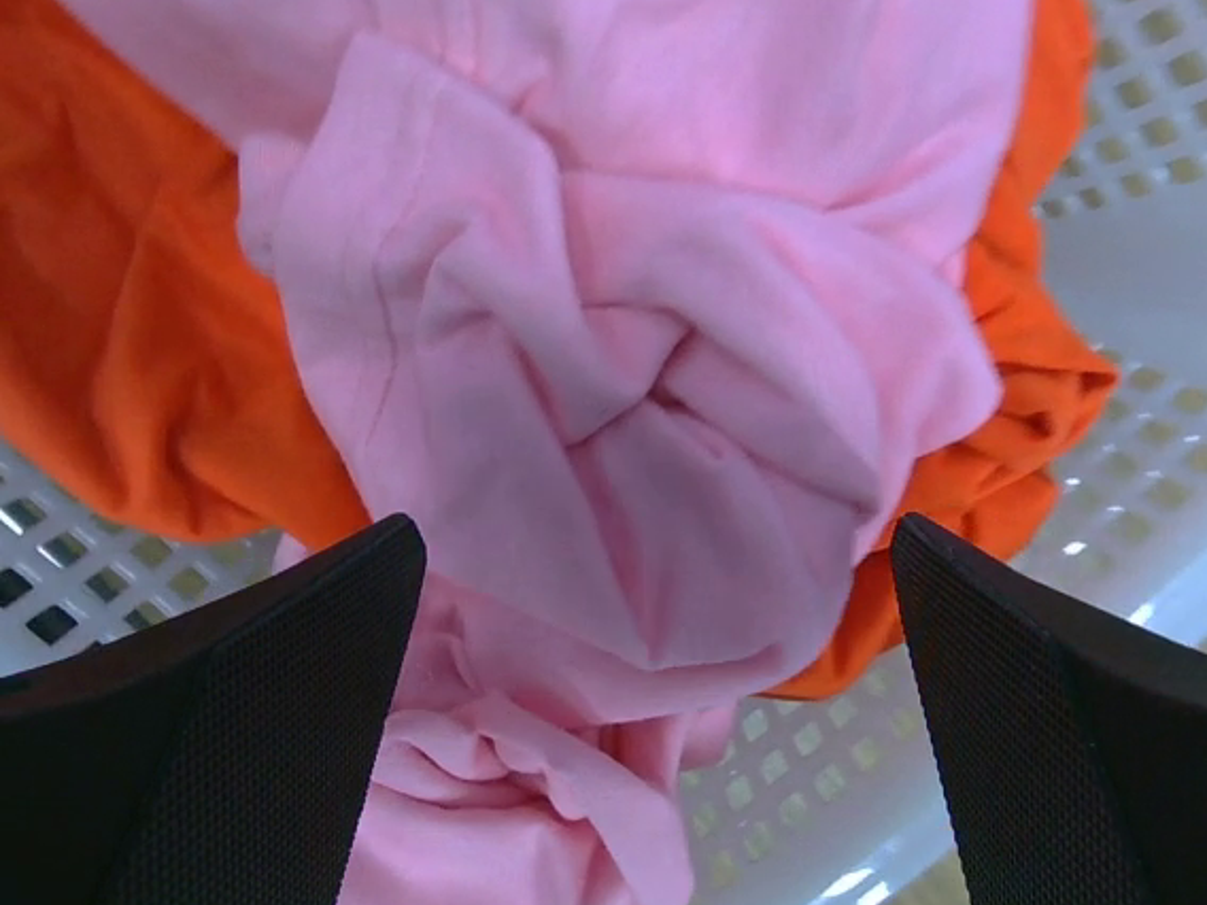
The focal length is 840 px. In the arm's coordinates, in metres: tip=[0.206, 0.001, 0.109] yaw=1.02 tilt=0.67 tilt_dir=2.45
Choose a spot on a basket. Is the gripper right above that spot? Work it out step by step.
Basket: at (1201, 215)
Going straight down, the gripper lands at: (649, 537)
Error right in the picture ≈ 0.122 m
Error up in the picture ≈ 0.058 m
Picture right, in the arm's axes = (cos(yaw), sin(yaw)) = (cos(1.02), sin(1.02)) = (0.523, 0.852)
Picture up, in the arm's axes = (-sin(yaw), cos(yaw)) = (-0.852, 0.523)
Move = error right · picture right + error up · picture up = 0.122 · (0.523, 0.852) + 0.058 · (-0.852, 0.523) = (0.014, 0.134) m
Target = tip + move = (0.206, 0.001) + (0.014, 0.134) = (0.220, 0.135) m
Distance to move = √(0.014² + 0.134²) = 0.135 m
Lined up (within 0.02 m)? 0.135 ≥ 0.02, so no
